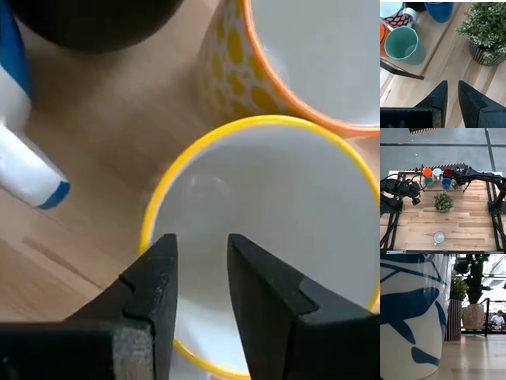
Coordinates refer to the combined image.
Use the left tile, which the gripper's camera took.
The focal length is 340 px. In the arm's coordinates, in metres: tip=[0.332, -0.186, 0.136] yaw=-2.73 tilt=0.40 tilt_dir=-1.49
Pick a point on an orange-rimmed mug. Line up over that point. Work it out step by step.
Orange-rimmed mug: pixel (353, 63)
Going straight down, the gripper lands at: (156, 219)
Offset right in the image ≈ 0.067 m
Offset up in the image ≈ 0.071 m
Image right, in the arm's axes = (cos(yaw), sin(yaw)) = (cos(-2.73), sin(-2.73)) = (-0.916, -0.400)
Image up, in the arm's axes = (-sin(yaw), cos(yaw)) = (0.400, -0.916)
Move = offset right × image right + offset up × image up = 0.067 × (-0.916, -0.400) + 0.071 × (0.400, -0.916) = (-0.033, -0.092) m
Target = tip + move = (0.332, -0.186) + (-0.033, -0.092) = (0.299, -0.278) m
Distance to move = √((-0.033)² + (-0.092)²) = 0.098 m
Lined up before moving (within 0.02 m)? 0.098 ≥ 0.02, so no
